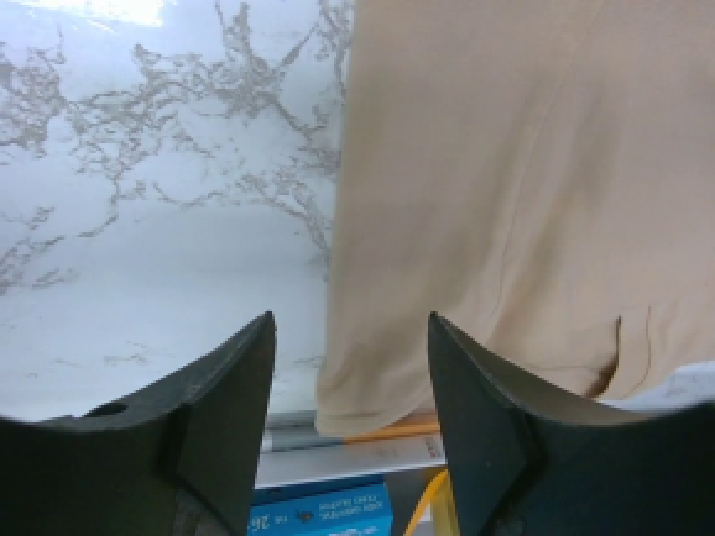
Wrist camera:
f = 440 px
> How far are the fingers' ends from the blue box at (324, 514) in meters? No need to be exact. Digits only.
0.18
